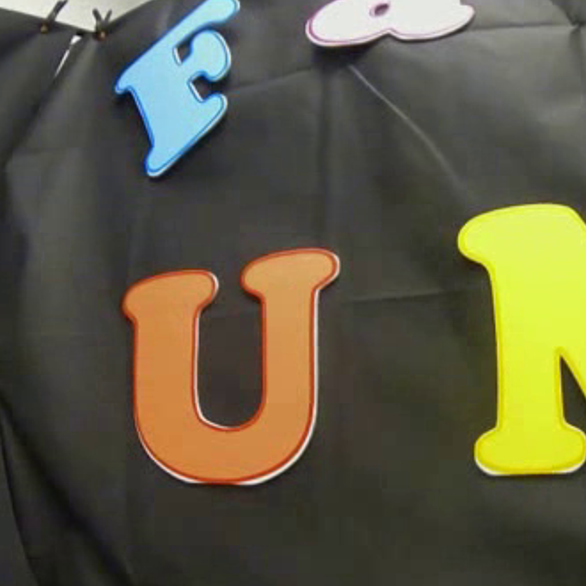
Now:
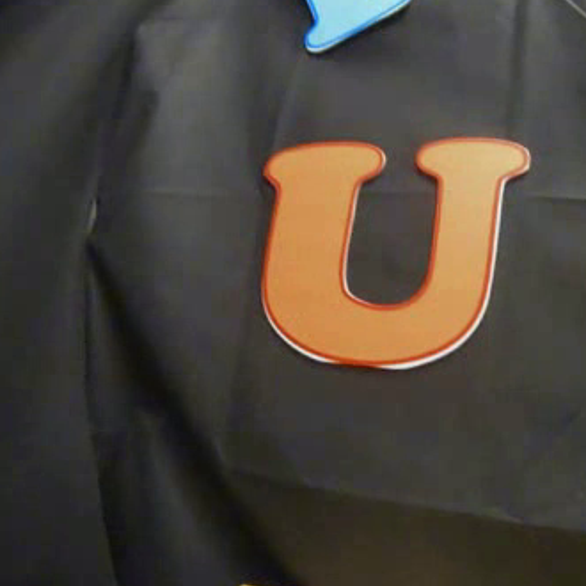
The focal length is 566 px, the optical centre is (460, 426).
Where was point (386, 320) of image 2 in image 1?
[236, 439]
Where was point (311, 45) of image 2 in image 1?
[150, 169]
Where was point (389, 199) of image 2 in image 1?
[224, 323]
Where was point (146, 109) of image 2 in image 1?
[24, 250]
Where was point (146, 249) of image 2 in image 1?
[41, 386]
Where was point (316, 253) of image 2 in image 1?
[172, 382]
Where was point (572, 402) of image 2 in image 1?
[403, 497]
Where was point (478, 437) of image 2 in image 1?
[327, 538]
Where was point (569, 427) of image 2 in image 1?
[404, 521]
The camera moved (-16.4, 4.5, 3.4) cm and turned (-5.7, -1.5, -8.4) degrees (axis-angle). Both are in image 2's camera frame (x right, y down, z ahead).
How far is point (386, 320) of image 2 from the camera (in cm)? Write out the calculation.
In image 1: (236, 439)
Lens distortion: too large to triangulate
Depth by eye ≈ 60.4 cm
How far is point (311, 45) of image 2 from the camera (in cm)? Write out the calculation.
In image 1: (150, 169)
Lens distortion: too large to triangulate
Depth by eye ≈ 61.0 cm
